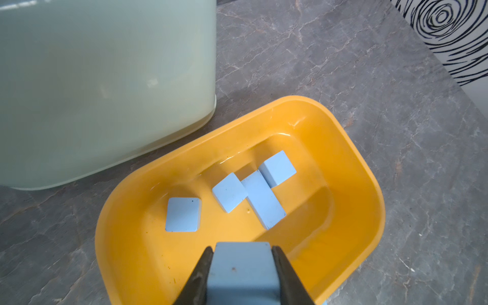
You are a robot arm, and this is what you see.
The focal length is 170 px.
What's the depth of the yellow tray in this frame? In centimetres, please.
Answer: 20.8 cm
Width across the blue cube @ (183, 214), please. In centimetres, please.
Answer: 3.2 cm
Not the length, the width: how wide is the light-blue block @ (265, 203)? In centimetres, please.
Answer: 3.0 cm
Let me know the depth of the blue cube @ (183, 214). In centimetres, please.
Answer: 16.9 cm
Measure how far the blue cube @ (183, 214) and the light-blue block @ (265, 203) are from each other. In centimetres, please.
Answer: 9.0 cm
